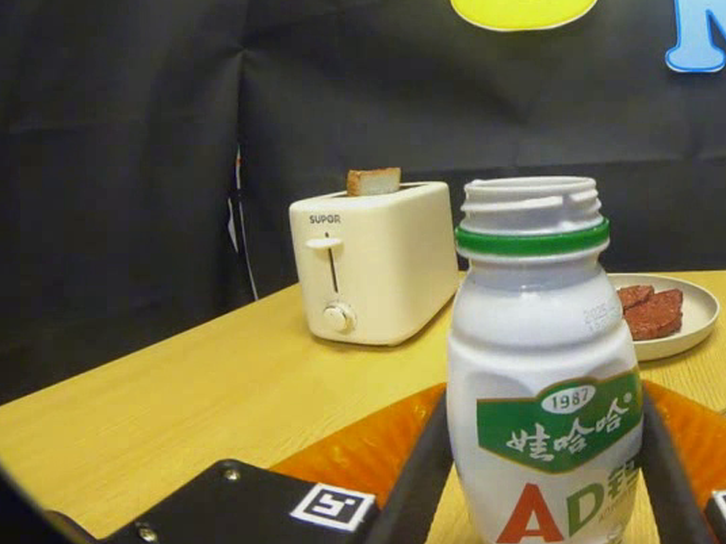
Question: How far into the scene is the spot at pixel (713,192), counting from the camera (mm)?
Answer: 536 mm

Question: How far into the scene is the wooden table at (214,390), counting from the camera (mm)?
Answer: 399 mm

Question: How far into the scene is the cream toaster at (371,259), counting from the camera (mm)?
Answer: 407 mm

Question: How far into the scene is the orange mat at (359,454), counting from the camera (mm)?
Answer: 113 mm

